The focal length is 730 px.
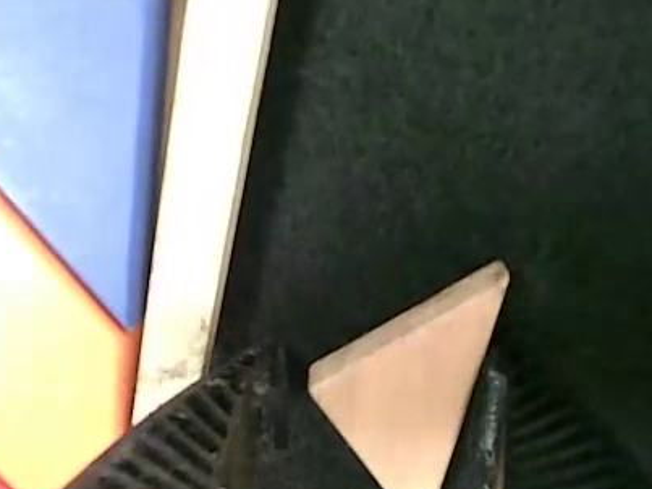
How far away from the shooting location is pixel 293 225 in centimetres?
10.6

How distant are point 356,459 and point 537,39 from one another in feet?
0.235

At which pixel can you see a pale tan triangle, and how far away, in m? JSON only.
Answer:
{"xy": [418, 386], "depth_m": 0.113}

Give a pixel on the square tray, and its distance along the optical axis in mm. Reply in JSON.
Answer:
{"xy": [212, 135], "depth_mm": 94}

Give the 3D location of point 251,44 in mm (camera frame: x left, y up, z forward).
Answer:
(9, 24, 89)

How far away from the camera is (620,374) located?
0.372ft

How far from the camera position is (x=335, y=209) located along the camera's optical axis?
105 millimetres

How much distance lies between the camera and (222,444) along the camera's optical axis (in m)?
0.100

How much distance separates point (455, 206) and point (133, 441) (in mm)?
55

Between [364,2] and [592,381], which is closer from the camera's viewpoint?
[364,2]

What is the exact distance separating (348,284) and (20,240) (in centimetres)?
4.6

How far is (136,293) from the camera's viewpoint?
0.339ft

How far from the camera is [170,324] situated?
0.345 ft

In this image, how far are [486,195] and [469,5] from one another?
0.025 meters

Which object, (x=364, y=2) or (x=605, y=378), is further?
(x=605, y=378)

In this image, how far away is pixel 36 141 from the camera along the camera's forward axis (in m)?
0.095

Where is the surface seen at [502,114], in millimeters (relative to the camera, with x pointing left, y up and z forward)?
(-24, 17, 99)

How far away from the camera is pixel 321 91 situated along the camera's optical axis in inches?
3.86
